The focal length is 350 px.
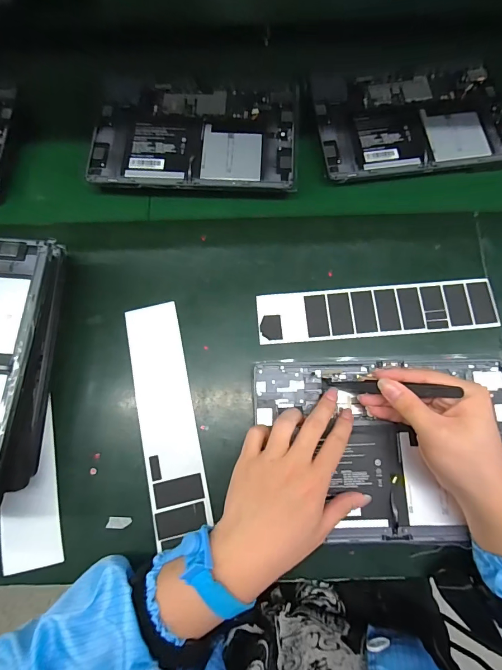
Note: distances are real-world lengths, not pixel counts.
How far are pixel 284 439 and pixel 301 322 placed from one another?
144 mm

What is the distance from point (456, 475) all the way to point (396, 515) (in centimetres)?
7.4

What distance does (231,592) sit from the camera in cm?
25.2

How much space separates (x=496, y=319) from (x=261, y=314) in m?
0.261

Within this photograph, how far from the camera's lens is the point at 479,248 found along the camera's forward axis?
414 millimetres

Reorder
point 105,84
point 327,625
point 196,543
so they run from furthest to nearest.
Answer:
point 105,84 → point 327,625 → point 196,543

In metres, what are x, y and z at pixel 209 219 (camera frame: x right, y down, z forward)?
(-0.050, -0.140, 0.423)

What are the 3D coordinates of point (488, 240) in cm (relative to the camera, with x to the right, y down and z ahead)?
(28.4, -11.2, 41.7)

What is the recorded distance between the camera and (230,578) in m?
0.254

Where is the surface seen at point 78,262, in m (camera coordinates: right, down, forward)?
(-0.199, -0.084, 0.404)

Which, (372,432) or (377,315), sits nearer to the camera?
(372,432)

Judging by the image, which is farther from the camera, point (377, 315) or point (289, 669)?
point (377, 315)

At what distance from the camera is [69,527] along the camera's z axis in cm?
34.8

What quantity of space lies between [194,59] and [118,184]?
22.9cm

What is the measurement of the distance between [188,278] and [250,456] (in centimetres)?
21.3

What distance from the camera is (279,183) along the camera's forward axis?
16.65 inches

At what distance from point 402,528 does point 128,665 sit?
0.244 m

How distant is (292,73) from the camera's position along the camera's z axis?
474mm

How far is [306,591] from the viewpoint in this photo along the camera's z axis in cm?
42.8

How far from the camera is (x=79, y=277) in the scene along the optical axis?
0.403 metres

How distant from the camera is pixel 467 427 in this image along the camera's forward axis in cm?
27.6

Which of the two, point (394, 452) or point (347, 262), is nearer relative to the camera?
point (394, 452)

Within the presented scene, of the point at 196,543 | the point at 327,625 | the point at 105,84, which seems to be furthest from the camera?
the point at 105,84
